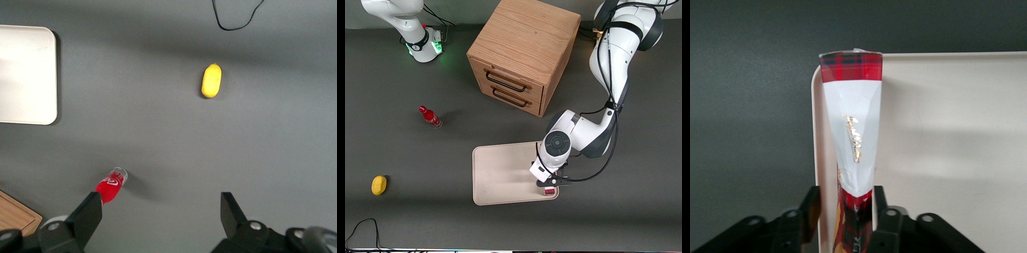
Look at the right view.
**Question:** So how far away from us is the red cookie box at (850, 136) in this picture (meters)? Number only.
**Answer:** 0.130

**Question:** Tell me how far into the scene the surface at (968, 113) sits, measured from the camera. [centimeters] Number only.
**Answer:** 22.7

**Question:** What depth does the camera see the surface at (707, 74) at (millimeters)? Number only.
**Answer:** 233

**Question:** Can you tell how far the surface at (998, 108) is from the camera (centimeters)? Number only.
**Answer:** 22.6

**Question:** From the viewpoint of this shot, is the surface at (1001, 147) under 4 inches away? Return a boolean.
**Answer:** false

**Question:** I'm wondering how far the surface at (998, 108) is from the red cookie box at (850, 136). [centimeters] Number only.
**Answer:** 18.9

